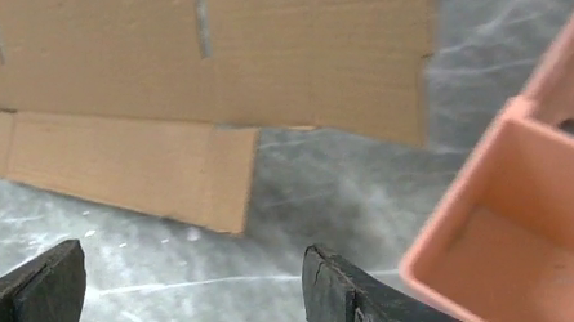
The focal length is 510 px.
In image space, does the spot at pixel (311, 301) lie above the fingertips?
no
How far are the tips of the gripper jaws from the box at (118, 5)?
around 15.3 centimeters
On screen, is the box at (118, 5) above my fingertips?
yes
